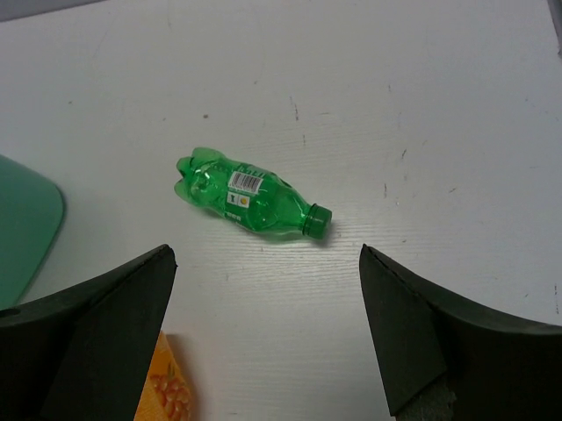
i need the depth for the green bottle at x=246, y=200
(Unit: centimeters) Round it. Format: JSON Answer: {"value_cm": 32}
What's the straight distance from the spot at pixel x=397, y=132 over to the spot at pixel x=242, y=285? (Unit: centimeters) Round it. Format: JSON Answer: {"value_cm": 23}
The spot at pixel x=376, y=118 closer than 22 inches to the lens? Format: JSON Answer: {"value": true}
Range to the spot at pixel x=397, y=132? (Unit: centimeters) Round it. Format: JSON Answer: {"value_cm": 36}
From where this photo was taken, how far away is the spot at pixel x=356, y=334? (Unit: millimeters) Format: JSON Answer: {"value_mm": 322}
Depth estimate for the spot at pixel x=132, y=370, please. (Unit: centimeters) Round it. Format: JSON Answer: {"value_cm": 11}
